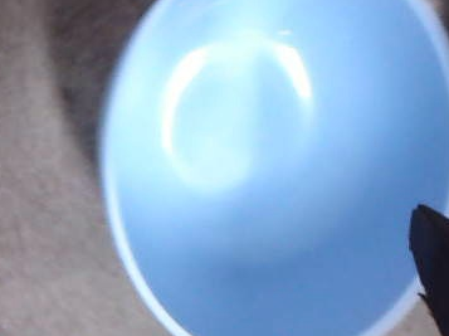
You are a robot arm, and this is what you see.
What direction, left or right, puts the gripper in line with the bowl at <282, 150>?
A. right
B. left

A

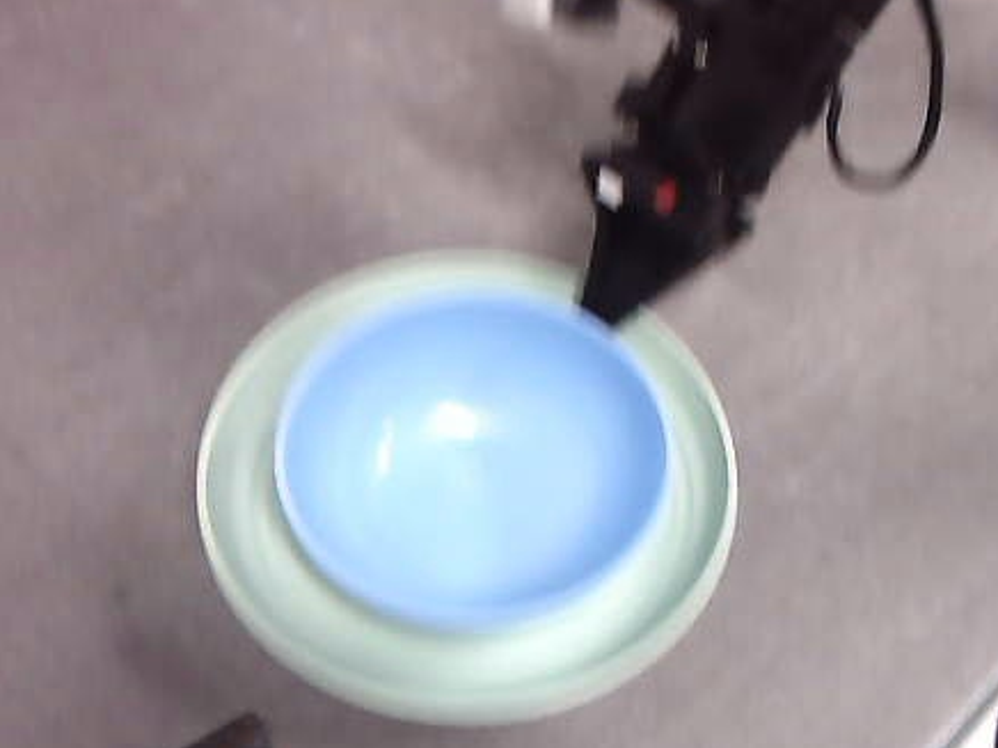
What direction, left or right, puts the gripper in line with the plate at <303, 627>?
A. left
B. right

A

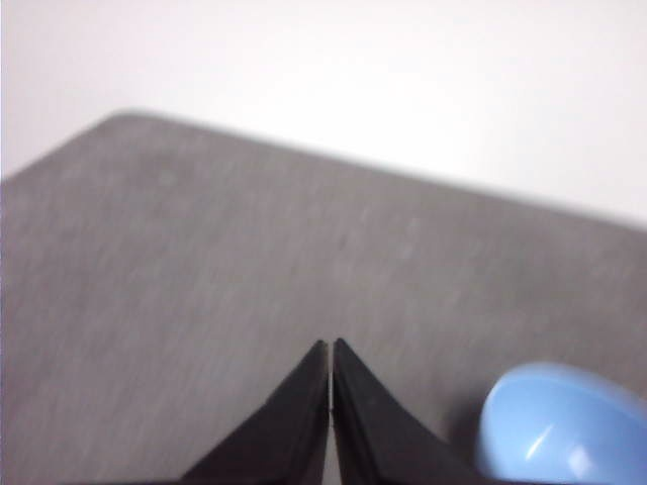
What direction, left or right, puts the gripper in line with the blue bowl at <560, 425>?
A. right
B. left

A

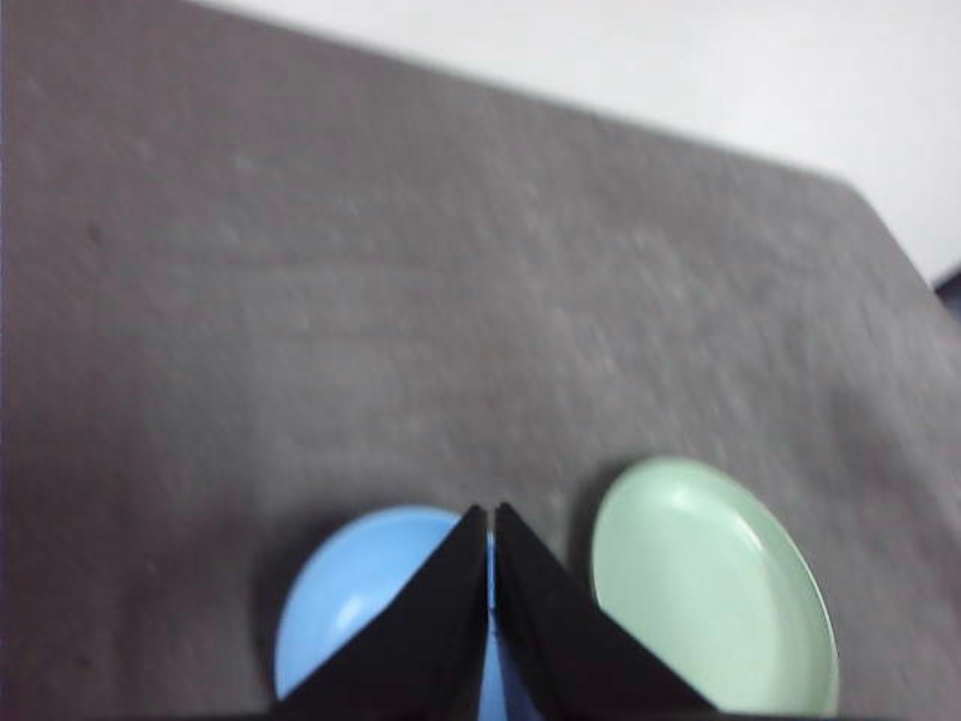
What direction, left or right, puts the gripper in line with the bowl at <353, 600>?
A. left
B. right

A

